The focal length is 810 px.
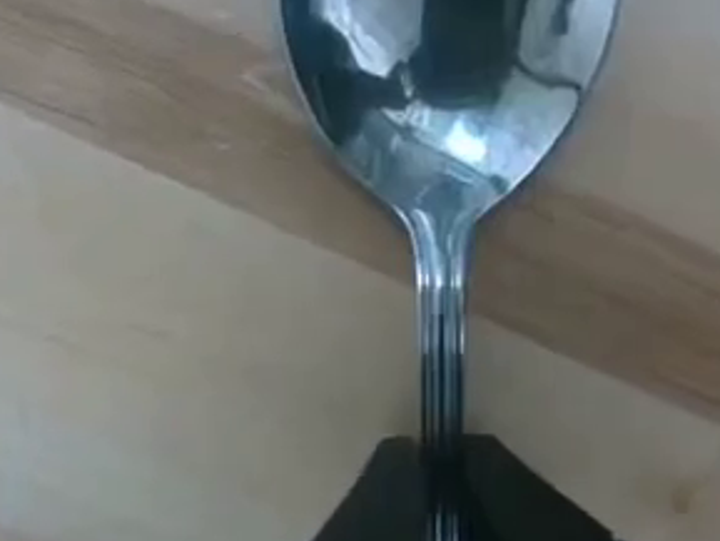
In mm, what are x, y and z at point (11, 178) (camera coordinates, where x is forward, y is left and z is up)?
(107, 46, 12)

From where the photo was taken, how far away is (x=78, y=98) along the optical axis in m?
0.106

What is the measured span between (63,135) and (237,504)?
0.181 feet

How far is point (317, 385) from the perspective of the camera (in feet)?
0.360

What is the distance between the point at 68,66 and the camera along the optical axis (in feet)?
0.345

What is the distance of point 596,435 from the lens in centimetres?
11.0

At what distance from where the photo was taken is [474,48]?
0.098 metres

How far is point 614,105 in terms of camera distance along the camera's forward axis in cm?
10.5

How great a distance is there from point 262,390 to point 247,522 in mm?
20

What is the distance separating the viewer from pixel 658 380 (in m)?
0.109

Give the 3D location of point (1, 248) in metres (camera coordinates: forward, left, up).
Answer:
(0.108, 0.048, 0.003)

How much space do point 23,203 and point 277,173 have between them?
3.4cm

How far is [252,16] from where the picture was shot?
104 mm

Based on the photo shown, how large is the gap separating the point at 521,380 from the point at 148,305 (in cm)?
5.2
